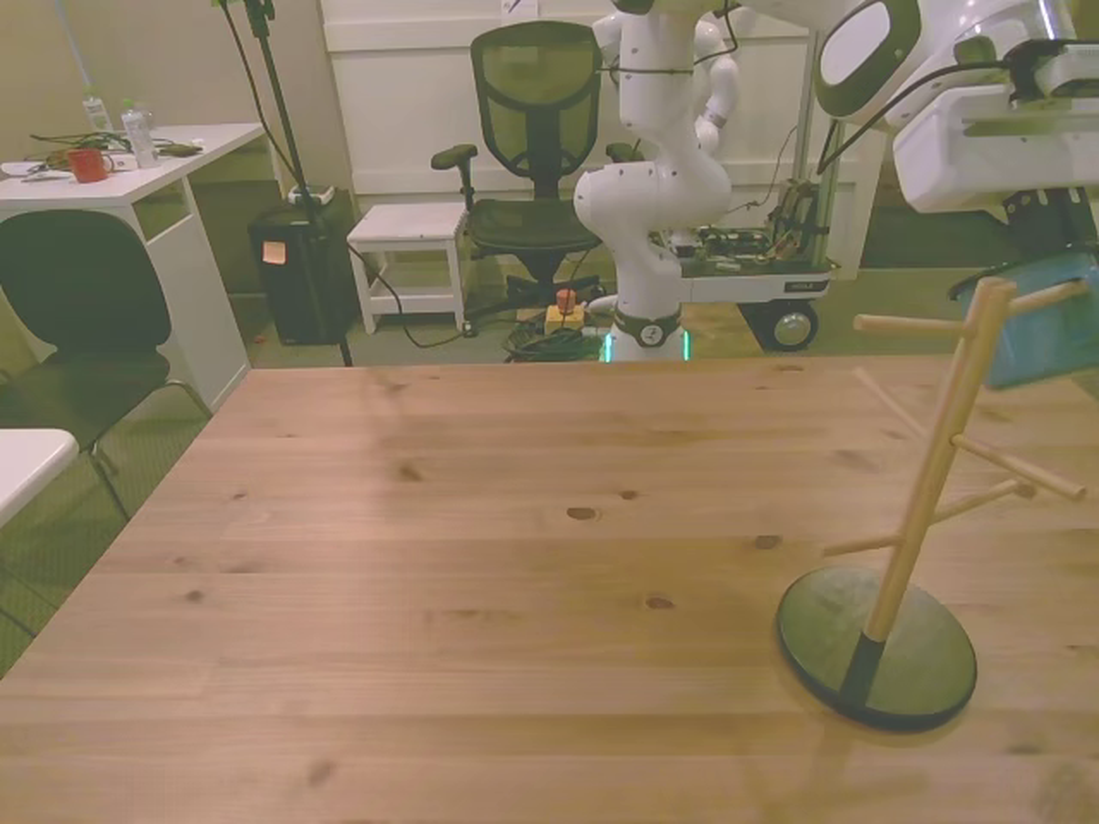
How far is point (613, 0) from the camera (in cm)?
85.3
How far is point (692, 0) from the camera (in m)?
0.848
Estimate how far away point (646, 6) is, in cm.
84.1
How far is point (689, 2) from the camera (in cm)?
85.0
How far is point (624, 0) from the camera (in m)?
0.837
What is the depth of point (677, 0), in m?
0.843
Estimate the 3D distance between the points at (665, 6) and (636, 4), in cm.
4.1
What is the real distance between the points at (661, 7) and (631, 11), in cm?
3.9
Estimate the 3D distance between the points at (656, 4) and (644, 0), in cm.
2.0
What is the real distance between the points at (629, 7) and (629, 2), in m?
0.009
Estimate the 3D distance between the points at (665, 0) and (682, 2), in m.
0.024
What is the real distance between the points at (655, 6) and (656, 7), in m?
0.005
